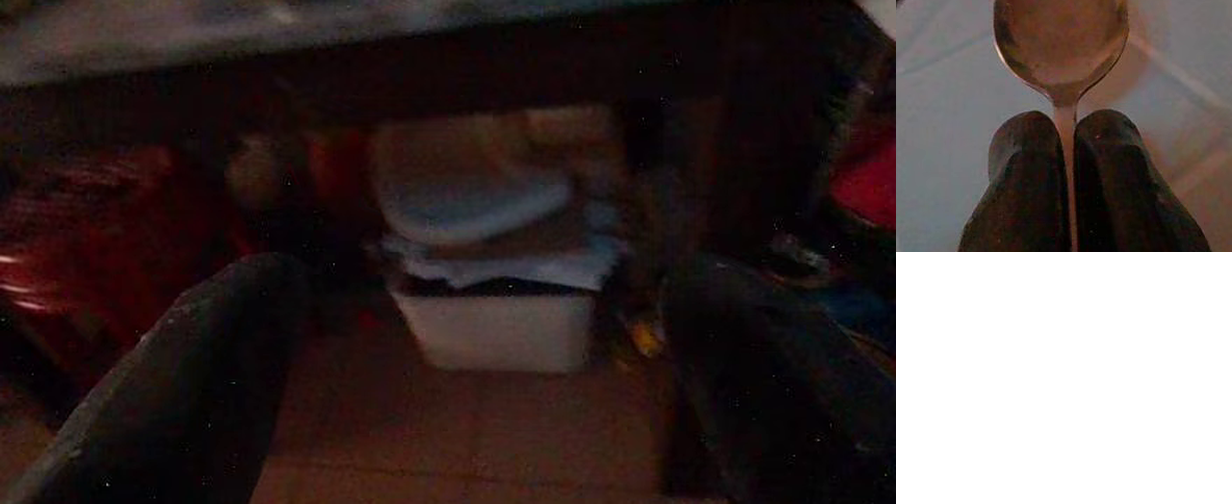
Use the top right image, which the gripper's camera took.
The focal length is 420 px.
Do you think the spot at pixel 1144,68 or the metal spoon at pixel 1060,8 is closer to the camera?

metal spoon at pixel 1060,8

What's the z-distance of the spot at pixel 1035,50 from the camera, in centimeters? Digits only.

12.2

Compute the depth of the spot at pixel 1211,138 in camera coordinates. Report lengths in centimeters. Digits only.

12.8

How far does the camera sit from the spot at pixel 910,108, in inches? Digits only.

6.3

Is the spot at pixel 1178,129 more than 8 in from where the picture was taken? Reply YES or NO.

NO

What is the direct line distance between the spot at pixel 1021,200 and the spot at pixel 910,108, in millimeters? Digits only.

109

